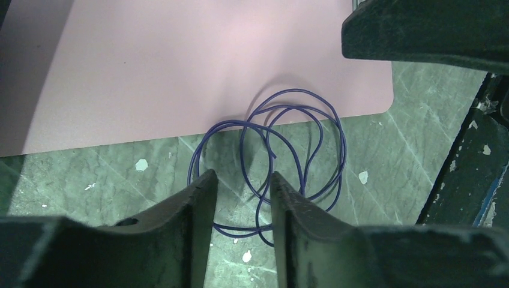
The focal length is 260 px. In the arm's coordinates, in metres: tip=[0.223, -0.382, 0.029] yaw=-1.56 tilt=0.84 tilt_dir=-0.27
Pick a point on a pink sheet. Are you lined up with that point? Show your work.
Pink sheet: at (124, 71)
Going straight down, the gripper lands at: (235, 169)
Error right in the image: about -0.063 m
Error up in the image: about 0.059 m
Image right, in the arm's axes = (cos(yaw), sin(yaw)) = (cos(-1.56), sin(-1.56)) = (0.011, -1.000)
Image up, in the arm's axes = (-sin(yaw), cos(yaw)) = (1.000, 0.011)
Move = error right * image right + error up * image up = -0.063 * (0.011, -1.000) + 0.059 * (1.000, 0.011) = (0.058, 0.064) m
Goal = tip + move = (0.223, -0.382) + (0.058, 0.064) = (0.281, -0.318) m
Distance to move = sqrt(0.058^2 + 0.064^2) = 0.086 m
Lined up (within 0.02 m)? 0.086 >= 0.02, so no
